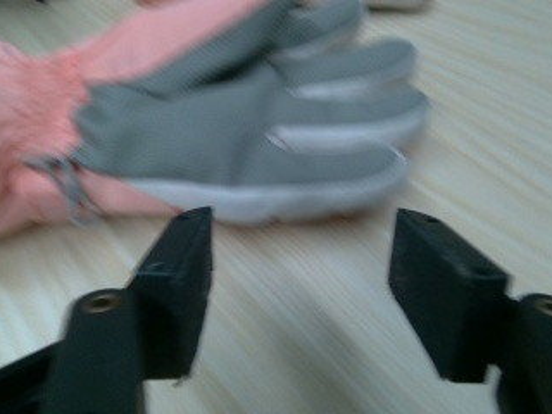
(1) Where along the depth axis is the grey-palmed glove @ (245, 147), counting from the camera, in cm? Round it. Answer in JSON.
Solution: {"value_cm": 14}
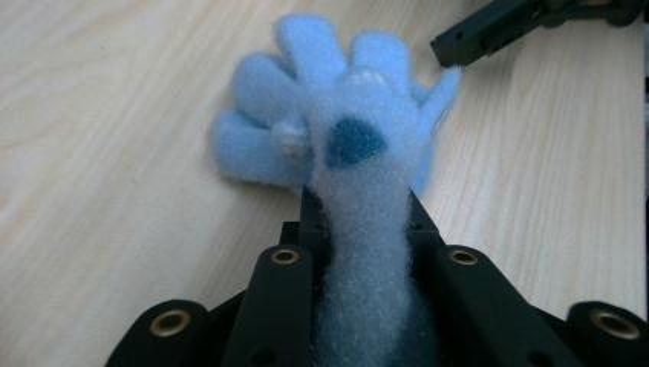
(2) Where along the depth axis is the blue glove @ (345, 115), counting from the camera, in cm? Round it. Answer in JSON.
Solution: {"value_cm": 8}
